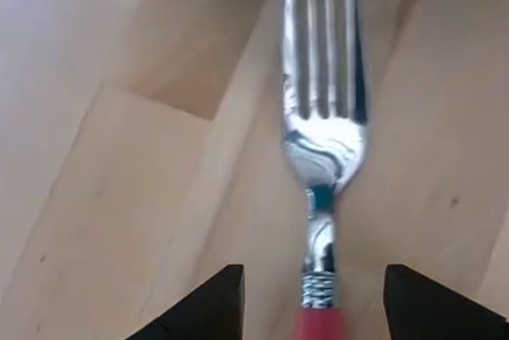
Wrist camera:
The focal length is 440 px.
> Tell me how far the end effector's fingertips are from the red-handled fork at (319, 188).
3.3 cm
